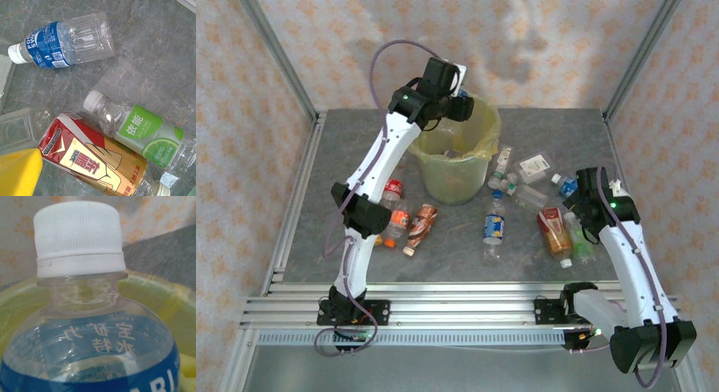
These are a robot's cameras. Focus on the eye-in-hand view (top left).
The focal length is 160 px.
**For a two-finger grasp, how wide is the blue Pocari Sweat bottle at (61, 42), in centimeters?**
6.5 centimeters wide.

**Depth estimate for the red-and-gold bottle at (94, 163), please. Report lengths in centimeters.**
It's about 19.7 centimeters away.

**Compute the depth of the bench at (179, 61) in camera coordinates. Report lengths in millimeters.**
261 millimeters or so.

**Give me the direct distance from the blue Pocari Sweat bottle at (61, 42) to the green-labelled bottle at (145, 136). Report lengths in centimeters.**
I'd say 17.3 centimeters.

